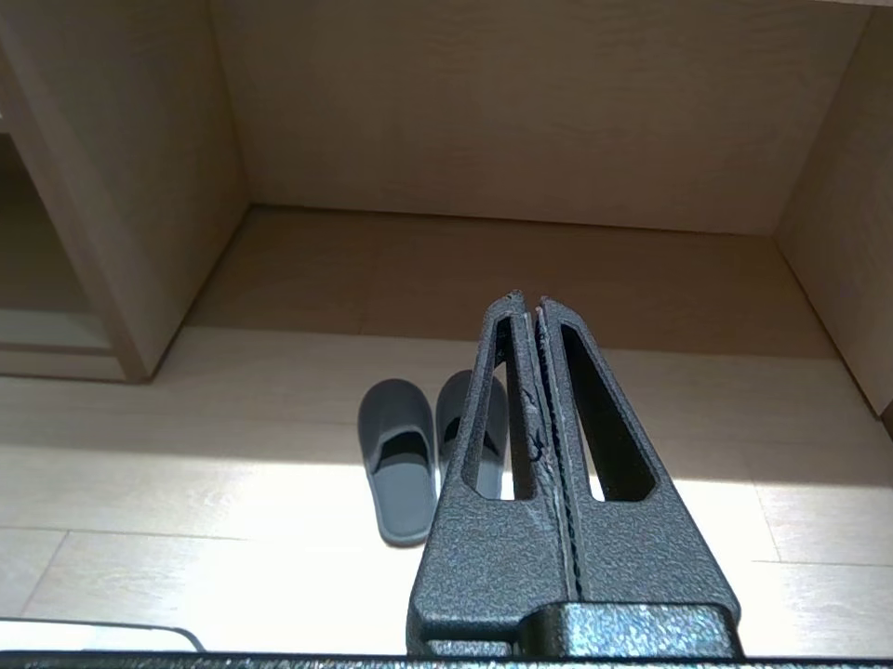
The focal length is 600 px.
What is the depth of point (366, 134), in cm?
120.2
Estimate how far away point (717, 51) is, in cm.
107.9
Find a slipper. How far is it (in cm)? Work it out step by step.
Pixel: (393, 410)
Edge pixels: (365, 464), (433, 460)
Size in pixels = sqrt((433 - 365)^2 + (464 - 460)^2) = 68 px
Real size ≈ 9.5 cm
Distance from the camera = focal length * real size / size in pixels = 600 * 9.5 / 68 = 83.8 cm
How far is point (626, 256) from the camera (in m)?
1.25
